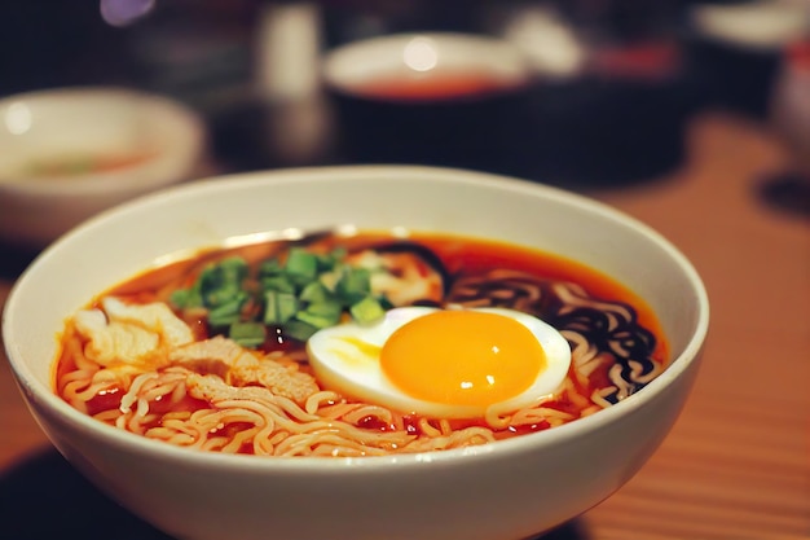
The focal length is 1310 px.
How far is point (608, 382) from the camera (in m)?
0.311
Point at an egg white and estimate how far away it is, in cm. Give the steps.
Location: (372, 385)
Opposite edges: (309, 359), (566, 369)
Apparent size = sqrt((566 - 309)**2 + (369 - 359)**2) = 257 px
Actual size ~ 6.2 cm
Depth = focal length * actual size / apparent size = 1310 * 6.2 / 257 = 31.6 cm
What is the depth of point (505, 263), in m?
0.366
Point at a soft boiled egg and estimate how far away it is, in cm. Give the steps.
Location: (444, 361)
Opposite edges: (309, 359), (568, 361)
Apparent size = sqrt((568 - 309)**2 + (361 - 359)**2) = 259 px
Actual size ~ 6.2 cm
Depth = focal length * actual size / apparent size = 1310 * 6.2 / 259 = 31.4 cm
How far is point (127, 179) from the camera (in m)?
0.439
